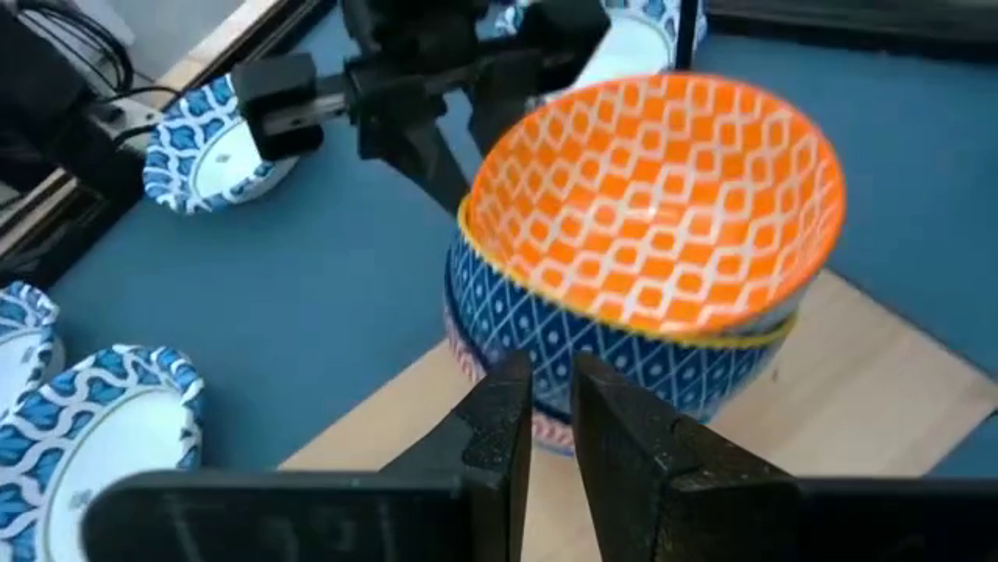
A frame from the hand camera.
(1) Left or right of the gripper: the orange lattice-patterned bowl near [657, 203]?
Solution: right
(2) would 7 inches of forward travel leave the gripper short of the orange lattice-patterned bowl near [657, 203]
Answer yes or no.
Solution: no
